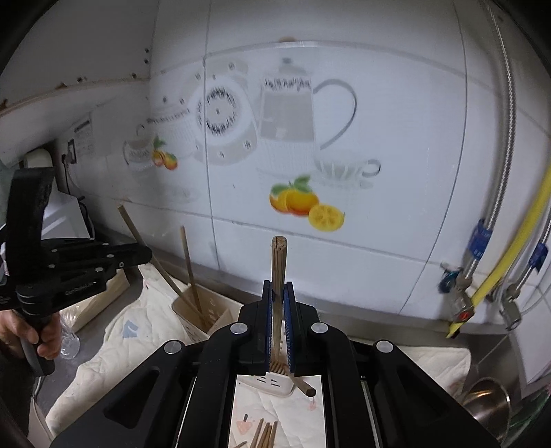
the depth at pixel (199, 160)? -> 28.5 cm.
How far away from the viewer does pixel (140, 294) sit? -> 45.4 cm.
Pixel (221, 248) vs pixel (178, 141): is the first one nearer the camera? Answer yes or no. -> No.
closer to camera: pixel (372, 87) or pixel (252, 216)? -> Pixel (372, 87).
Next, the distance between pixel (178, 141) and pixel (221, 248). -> 19.2 cm.
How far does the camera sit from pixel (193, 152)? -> 28.1 cm.
